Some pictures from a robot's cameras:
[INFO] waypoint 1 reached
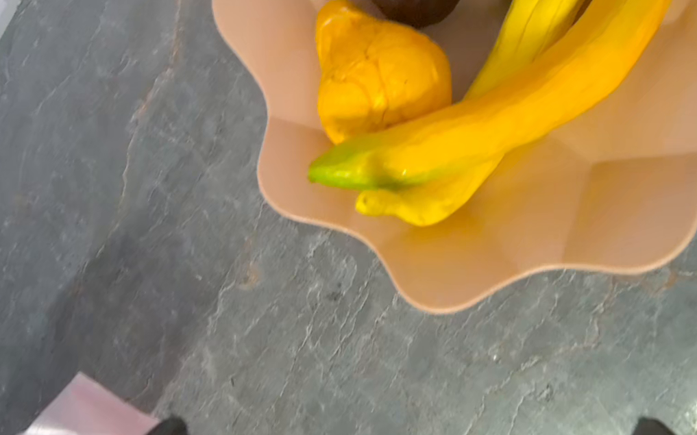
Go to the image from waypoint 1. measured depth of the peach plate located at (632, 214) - 18cm
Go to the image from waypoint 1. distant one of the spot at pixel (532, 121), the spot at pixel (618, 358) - the spot at pixel (618, 358)
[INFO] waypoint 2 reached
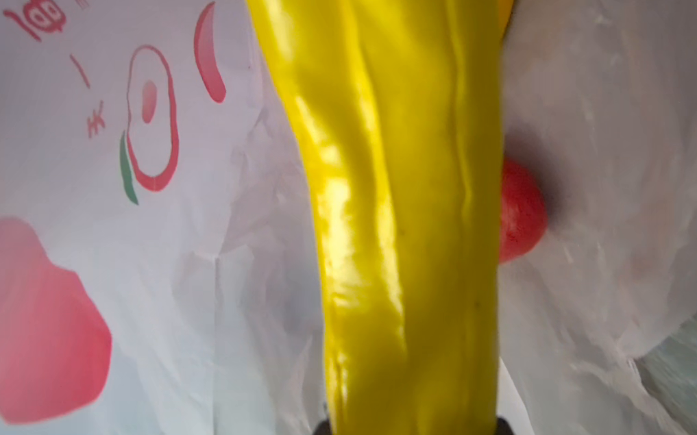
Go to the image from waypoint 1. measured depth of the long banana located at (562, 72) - 18cm
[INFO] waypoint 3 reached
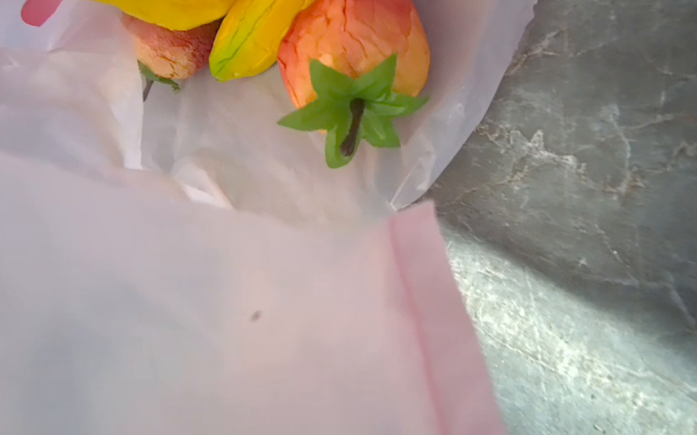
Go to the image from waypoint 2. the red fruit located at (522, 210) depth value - 17cm
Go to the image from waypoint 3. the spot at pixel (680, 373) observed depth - 13cm
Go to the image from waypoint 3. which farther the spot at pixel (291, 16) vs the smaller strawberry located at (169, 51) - the smaller strawberry located at (169, 51)
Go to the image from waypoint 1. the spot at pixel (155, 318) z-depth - 39cm
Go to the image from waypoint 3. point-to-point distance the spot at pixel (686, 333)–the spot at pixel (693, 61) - 7cm
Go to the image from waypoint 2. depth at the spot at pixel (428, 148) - 6cm
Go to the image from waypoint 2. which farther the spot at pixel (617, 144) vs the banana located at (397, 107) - the spot at pixel (617, 144)
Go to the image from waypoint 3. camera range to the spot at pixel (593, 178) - 14cm
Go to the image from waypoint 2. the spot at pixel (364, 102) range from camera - 6cm
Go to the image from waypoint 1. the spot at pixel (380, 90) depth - 20cm
